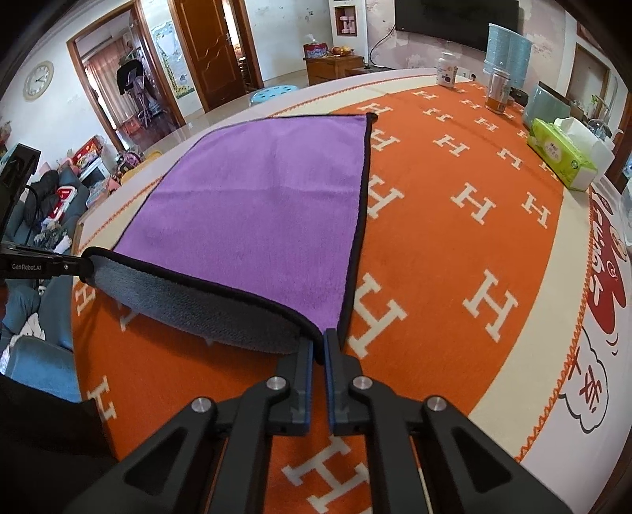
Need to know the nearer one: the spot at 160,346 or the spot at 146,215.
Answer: spot at 160,346
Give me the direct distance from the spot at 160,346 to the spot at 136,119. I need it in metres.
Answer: 4.991
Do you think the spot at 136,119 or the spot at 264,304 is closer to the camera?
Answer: spot at 264,304
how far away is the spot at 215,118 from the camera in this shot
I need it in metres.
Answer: 2.219
